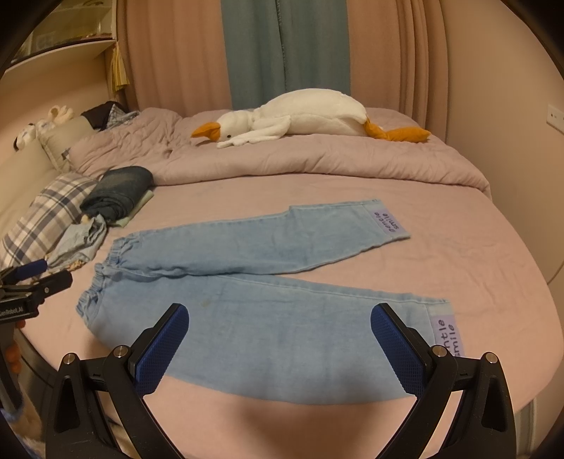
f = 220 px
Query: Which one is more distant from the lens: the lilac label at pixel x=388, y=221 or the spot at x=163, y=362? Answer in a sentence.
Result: For the lilac label at pixel x=388, y=221 versus the spot at x=163, y=362, the deeper object is the lilac label at pixel x=388, y=221.
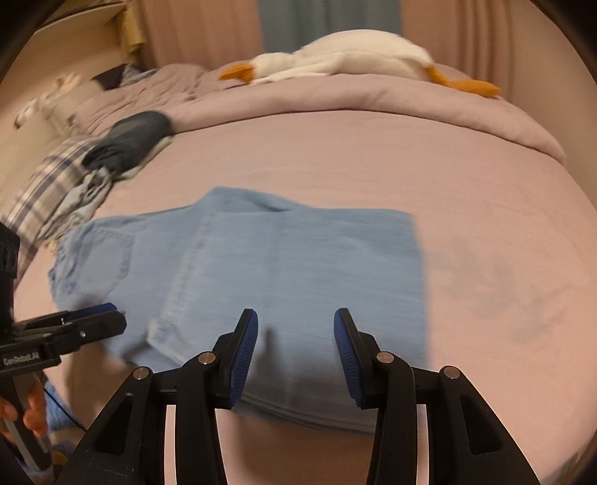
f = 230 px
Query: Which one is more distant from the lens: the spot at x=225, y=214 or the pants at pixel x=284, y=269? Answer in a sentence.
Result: For the spot at x=225, y=214 versus the pants at pixel x=284, y=269, the deeper object is the spot at x=225, y=214.
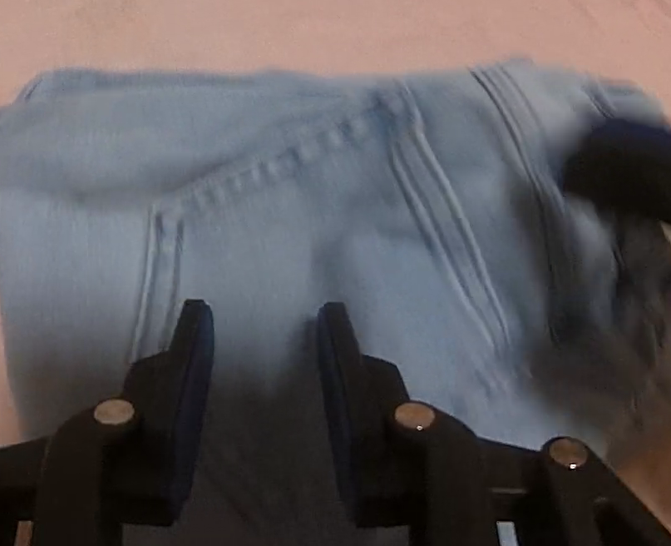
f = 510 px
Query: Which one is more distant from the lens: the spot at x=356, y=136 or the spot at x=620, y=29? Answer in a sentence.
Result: For the spot at x=356, y=136 versus the spot at x=620, y=29, the deeper object is the spot at x=620, y=29.
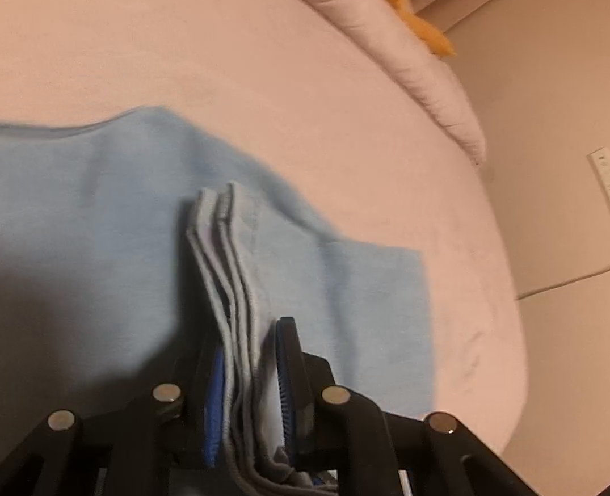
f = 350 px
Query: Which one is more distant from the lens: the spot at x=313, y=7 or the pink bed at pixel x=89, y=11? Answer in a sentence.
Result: For the spot at x=313, y=7 versus the pink bed at pixel x=89, y=11, the deeper object is the spot at x=313, y=7.
